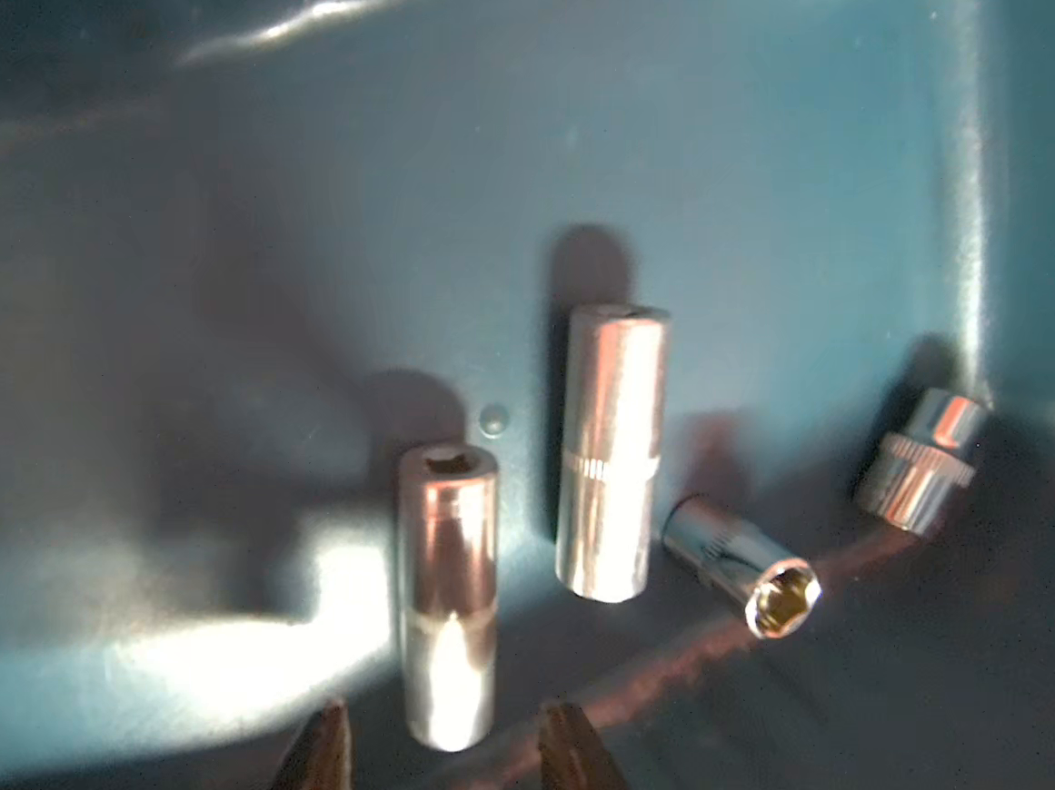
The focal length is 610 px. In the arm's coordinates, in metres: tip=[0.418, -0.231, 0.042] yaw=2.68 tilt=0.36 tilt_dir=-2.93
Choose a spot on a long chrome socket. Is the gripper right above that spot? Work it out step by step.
Long chrome socket: at (448, 604)
Going straight down, the gripper lands at: (425, 687)
Error right in the image ≈ 0.004 m
Error up in the image ≈ 0.015 m
Image right, in the arm's axes = (cos(yaw), sin(yaw)) = (cos(2.68), sin(2.68)) = (-0.895, 0.445)
Image up, in the arm's axes = (-sin(yaw), cos(yaw)) = (-0.445, -0.895)
Move = error right × image right + error up × image up = 0.004 × (-0.895, 0.445) + 0.015 × (-0.445, -0.895) = (-0.010, -0.012) m
Target = tip + move = (0.418, -0.231) + (-0.010, -0.012) = (0.408, -0.243) m
Length of the move = √((-0.010)² + (-0.012)²) = 0.016 m
Lined up (within 0.02 m)? 0.016 < 0.02, so yes
